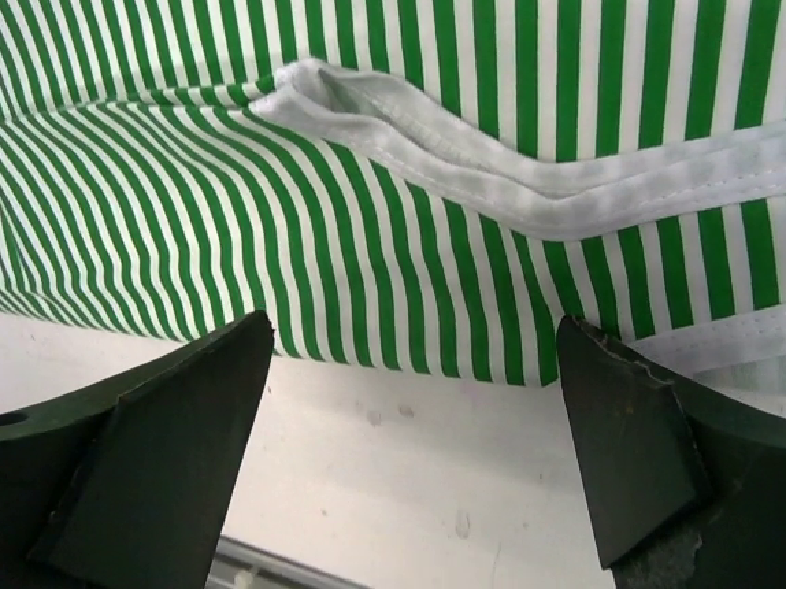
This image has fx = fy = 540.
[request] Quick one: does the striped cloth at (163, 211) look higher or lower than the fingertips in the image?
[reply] higher
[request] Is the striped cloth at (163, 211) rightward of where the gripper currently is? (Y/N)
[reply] N
